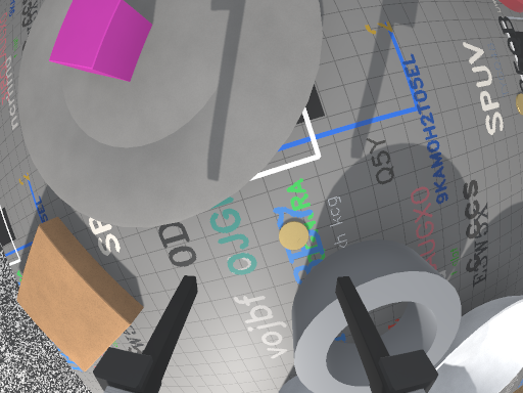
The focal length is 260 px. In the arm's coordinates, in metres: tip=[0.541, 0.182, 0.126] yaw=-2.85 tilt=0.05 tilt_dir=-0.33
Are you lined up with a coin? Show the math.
Coin: pixel (293, 235)
Going straight down, the gripper lands at: (269, 247)
Error right in the image ~ 0.016 m
Error up in the image ~ 0.010 m
Image right, in the arm's axes = (cos(yaw), sin(yaw)) = (cos(-2.85), sin(-2.85)) = (-0.958, -0.287)
Image up, in the arm's axes = (-sin(yaw), cos(yaw)) = (0.287, -0.958)
Move = error right * image right + error up * image up = 0.016 * (-0.958, -0.287) + 0.010 * (0.287, -0.958) = (-0.012, -0.014) m
Goal = tip + move = (0.541, 0.182) + (-0.012, -0.014) = (0.529, 0.168) m
Length of the move = sqrt((-0.012)**2 + (-0.014)**2) = 0.018 m
Lined up (within 0.02 m)? 0.018 < 0.02, so yes
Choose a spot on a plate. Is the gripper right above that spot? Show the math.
Plate: pixel (171, 108)
Going straight down, the gripper lands at: (269, 247)
Error right in the image ~ -0.063 m
Error up in the image ~ 0.092 m
Image right, in the arm's axes = (cos(yaw), sin(yaw)) = (cos(-2.85), sin(-2.85)) = (-0.958, -0.287)
Image up, in the arm's axes = (-sin(yaw), cos(yaw)) = (0.287, -0.958)
Move = error right * image right + error up * image up = -0.063 * (-0.958, -0.287) + 0.092 * (0.287, -0.958) = (0.087, -0.070) m
Goal = tip + move = (0.541, 0.182) + (0.087, -0.070) = (0.628, 0.112) m
Length of the move = sqrt(0.087**2 + (-0.070)**2) = 0.112 m
Lined up (within 0.02 m)? 0.112 >= 0.02, so no
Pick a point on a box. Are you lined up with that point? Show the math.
Box: pixel (73, 296)
Going straight down, the gripper lands at: (269, 247)
Error right in the image ~ -0.160 m
Error up in the image ~ -0.046 m
Image right, in the arm's axes = (cos(yaw), sin(yaw)) = (cos(-2.85), sin(-2.85)) = (-0.958, -0.287)
Image up, in the arm's axes = (-sin(yaw), cos(yaw)) = (0.287, -0.958)
Move = error right * image right + error up * image up = -0.160 * (-0.958, -0.287) + (-0.046) * (0.287, -0.958) = (0.140, 0.090) m
Goal = tip + move = (0.541, 0.182) + (0.140, 0.090) = (0.681, 0.272) m
Length of the move = sqrt(0.140**2 + 0.090**2) = 0.166 m
Lined up (within 0.02 m)? 0.166 >= 0.02, so no
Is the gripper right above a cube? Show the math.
Cube: pixel (101, 38)
Going straight down, the gripper lands at: (269, 247)
Error right in the image ~ -0.089 m
Error up in the image ~ 0.131 m
Image right, in the arm's axes = (cos(yaw), sin(yaw)) = (cos(-2.85), sin(-2.85)) = (-0.958, -0.287)
Image up, in the arm's axes = (-sin(yaw), cos(yaw)) = (0.287, -0.958)
Move = error right * image right + error up * image up = -0.089 * (-0.958, -0.287) + 0.131 * (0.287, -0.958) = (0.123, -0.100) m
Goal = tip + move = (0.541, 0.182) + (0.123, -0.100) = (0.664, 0.082) m
Length of the move = sqrt(0.123**2 + (-0.100)**2) = 0.159 m
Lined up (within 0.02 m)? 0.159 >= 0.02, so no
